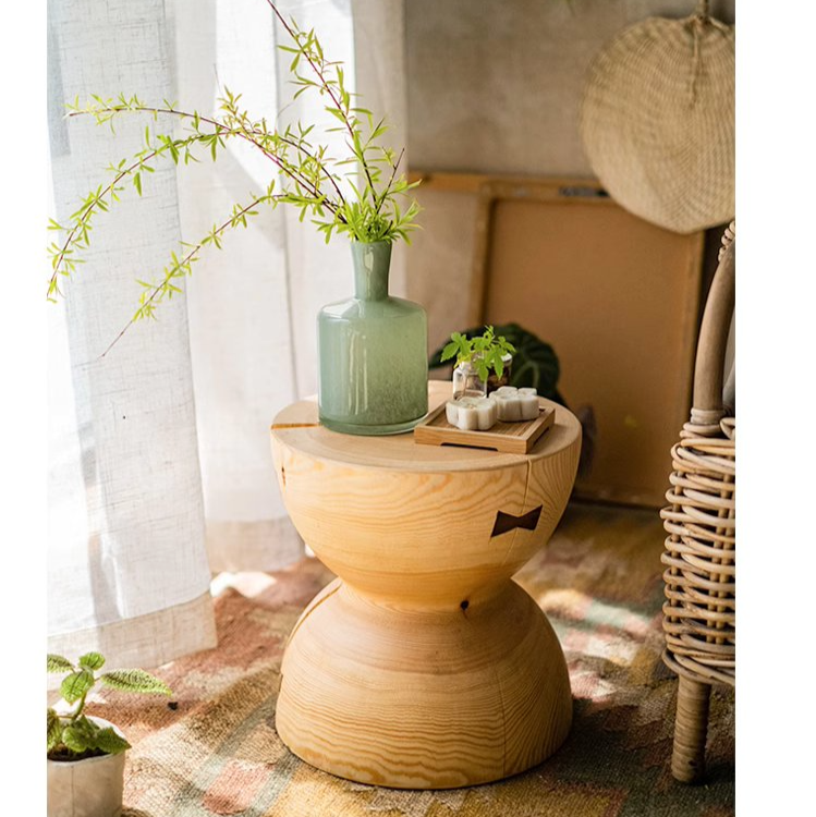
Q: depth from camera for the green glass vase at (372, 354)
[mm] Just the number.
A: 2190
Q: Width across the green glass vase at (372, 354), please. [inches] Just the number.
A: 5.2
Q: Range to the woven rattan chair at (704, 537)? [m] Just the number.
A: 2.078
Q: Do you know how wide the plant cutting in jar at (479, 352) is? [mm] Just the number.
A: 86
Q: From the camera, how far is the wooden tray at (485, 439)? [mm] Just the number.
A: 2150
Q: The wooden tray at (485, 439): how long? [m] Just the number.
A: 0.167
